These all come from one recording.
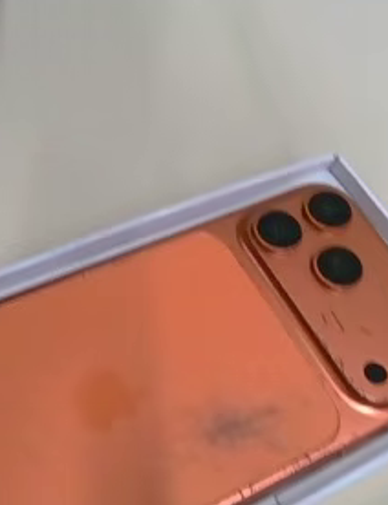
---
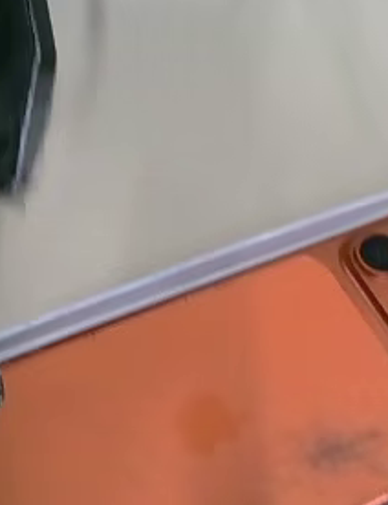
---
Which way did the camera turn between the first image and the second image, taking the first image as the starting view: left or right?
left
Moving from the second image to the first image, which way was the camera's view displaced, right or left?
right
